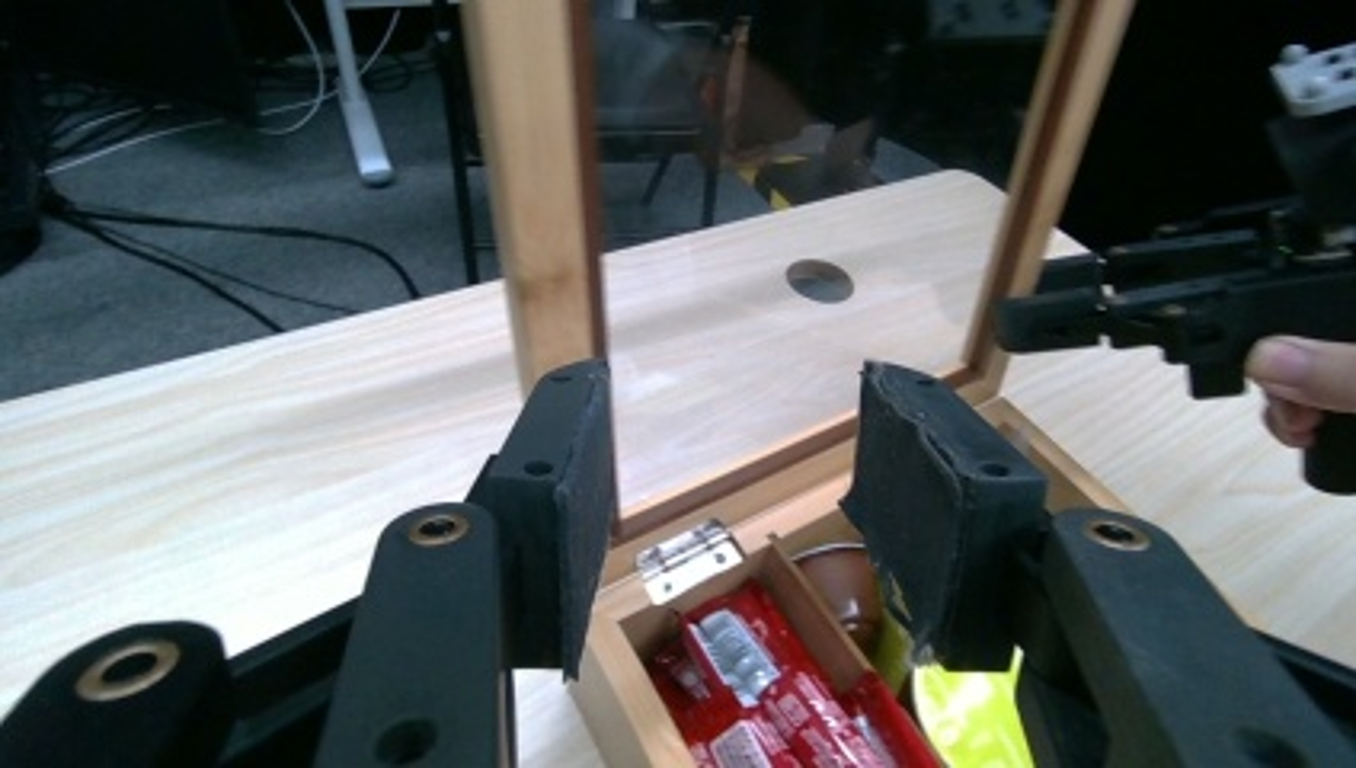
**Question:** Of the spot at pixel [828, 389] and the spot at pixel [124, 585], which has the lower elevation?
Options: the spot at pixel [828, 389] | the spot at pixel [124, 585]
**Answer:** the spot at pixel [124, 585]

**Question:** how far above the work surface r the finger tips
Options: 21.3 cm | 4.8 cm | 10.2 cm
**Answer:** 21.3 cm

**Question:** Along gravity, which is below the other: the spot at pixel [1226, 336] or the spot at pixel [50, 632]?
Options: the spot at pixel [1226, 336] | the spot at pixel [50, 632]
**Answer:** the spot at pixel [50, 632]

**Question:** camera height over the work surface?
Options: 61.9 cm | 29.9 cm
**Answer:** 29.9 cm

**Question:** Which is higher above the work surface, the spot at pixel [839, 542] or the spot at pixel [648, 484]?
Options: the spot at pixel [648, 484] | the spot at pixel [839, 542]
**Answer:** the spot at pixel [648, 484]

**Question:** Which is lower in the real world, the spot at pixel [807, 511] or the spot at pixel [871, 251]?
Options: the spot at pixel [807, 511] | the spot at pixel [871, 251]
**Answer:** the spot at pixel [807, 511]

